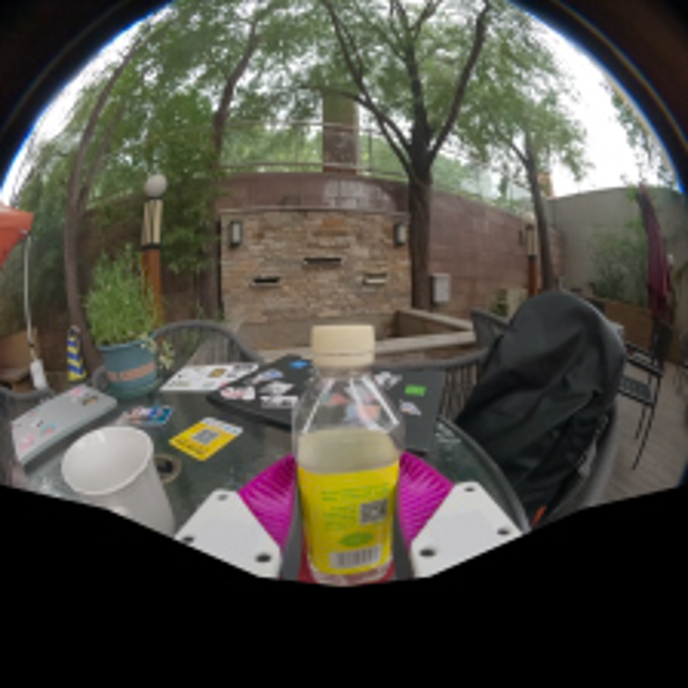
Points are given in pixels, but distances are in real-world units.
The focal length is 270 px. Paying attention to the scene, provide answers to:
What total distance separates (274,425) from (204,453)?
121 mm

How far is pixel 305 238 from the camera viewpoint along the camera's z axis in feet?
8.278

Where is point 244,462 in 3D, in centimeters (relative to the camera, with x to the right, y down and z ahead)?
(-13.2, 15.5, 30.6)

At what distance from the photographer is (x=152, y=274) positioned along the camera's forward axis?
184.1cm

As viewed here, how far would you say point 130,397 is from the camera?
0.437 meters

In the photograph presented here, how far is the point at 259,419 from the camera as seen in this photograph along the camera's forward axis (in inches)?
15.96

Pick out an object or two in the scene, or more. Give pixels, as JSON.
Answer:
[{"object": "clear plastic bottle", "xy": [348, 462]}, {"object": "white cup", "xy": [118, 471]}, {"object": "glass bench", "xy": [462, 449]}]

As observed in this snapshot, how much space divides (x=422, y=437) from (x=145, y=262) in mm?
2504

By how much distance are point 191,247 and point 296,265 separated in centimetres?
107.7

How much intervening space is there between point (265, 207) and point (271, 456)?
261.3cm

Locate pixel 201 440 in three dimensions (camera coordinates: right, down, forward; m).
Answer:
(-0.217, 0.148, 0.342)

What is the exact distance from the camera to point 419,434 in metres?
0.332

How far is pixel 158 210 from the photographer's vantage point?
1.709 meters

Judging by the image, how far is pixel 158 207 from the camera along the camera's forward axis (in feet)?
5.580

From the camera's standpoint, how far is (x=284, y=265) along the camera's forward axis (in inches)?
100.05
